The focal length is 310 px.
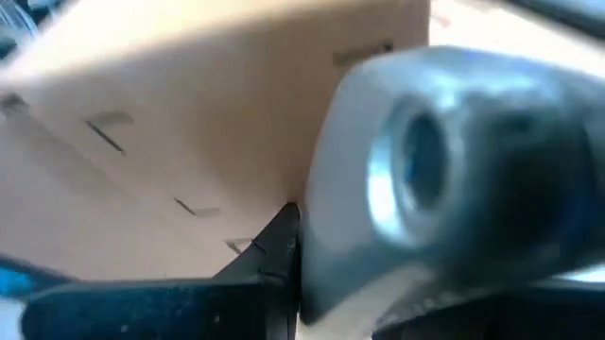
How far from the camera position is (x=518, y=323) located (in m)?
0.037

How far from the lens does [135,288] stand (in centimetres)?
3.4

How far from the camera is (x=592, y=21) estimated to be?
0.392m

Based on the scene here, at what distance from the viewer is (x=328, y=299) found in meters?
0.077

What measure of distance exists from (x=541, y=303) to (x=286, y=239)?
0.054 m

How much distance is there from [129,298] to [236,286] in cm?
1.2

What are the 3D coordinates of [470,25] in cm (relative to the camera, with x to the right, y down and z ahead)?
(25.7, -21.6, 45.9)

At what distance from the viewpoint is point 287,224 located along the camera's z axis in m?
0.089

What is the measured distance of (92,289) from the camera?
3.3 centimetres

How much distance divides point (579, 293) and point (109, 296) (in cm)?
5.4

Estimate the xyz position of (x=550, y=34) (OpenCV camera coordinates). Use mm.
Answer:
(333, -177, 402)

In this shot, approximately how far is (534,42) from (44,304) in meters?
0.532

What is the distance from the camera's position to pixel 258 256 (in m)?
0.070

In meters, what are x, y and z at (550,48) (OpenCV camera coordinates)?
(0.322, -0.153, 0.388)

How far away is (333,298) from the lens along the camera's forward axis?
0.249 feet

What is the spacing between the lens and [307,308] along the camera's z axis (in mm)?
81

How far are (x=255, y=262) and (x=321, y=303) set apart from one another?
0.076 feet
